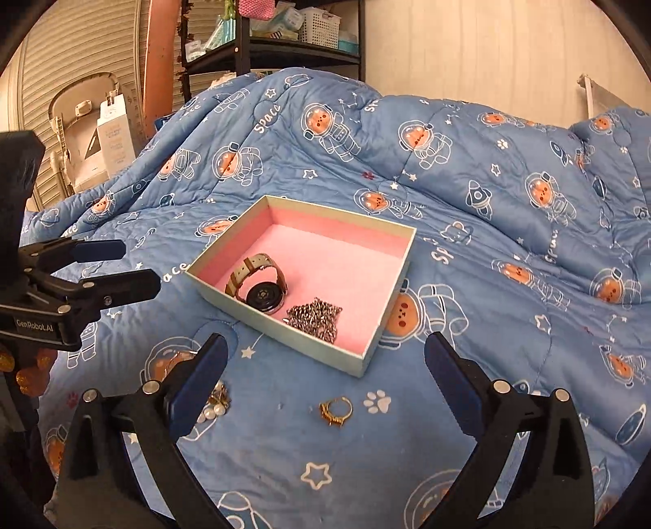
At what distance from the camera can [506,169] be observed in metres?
0.336

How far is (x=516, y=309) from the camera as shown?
0.202 meters

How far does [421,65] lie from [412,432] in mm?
1381

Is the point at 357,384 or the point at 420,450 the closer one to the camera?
the point at 420,450

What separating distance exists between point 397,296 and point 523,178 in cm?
35.0

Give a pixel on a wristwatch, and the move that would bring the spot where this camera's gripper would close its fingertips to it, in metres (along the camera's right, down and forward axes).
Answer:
(261,285), offset (-0.071, -0.012, 0.137)

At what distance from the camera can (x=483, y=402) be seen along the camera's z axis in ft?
0.194

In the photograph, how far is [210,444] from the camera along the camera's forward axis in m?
0.138

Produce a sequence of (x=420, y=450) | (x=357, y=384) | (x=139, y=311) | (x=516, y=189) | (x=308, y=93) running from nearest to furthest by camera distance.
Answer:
(x=420, y=450)
(x=357, y=384)
(x=139, y=311)
(x=516, y=189)
(x=308, y=93)

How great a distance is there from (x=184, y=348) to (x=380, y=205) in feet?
1.176

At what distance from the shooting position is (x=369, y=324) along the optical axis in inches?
9.03

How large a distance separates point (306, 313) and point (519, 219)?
36.2cm

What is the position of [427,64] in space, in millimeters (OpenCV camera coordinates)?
(498, -968, 859)

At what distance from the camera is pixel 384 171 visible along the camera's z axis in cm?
43.2

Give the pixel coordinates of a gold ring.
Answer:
(336, 410)

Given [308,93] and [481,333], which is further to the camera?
[308,93]

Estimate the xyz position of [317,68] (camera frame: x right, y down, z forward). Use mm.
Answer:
(-48, -1190, 1192)

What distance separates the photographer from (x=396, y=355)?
0.203m

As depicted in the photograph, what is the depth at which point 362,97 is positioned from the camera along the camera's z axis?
1.517ft
